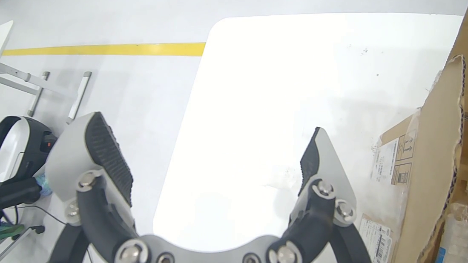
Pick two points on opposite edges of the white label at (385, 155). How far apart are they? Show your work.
Real span ≈ 6.1 cm
Edge pixels: (380, 181), (388, 142)
Span in the image = √((388 - 380)² + (181 - 142)²) = 40 px
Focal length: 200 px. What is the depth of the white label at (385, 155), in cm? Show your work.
Distance = focal length × real span / span in the image = 200 × 6.1 / 40 = 30.5 cm
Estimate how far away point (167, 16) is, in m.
1.57
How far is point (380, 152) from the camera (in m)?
0.33
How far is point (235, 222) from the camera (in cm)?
40.7
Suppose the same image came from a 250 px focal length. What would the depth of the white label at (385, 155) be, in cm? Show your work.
Distance = focal length × real span / span in the image = 250 × 6.1 / 40 = 38.1 cm
